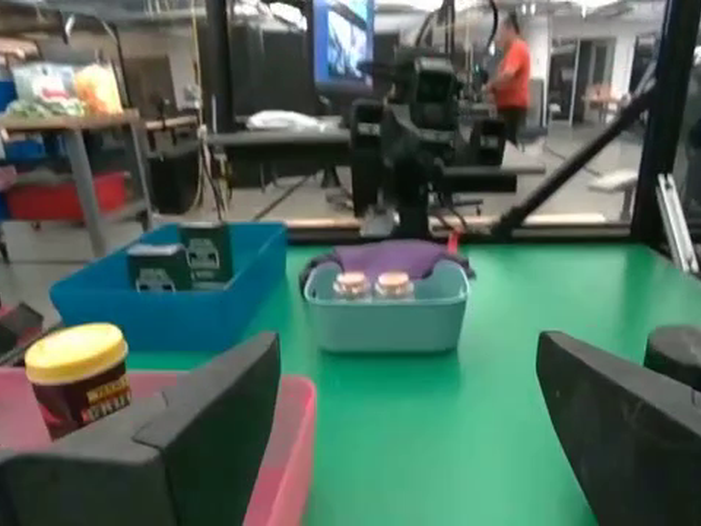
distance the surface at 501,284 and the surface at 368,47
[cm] 126.3cm
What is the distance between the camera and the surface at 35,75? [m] 2.822m
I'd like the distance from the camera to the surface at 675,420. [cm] 6.2cm
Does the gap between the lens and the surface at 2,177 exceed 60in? yep
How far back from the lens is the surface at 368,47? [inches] 62.9in
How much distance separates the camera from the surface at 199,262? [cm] 62.5cm
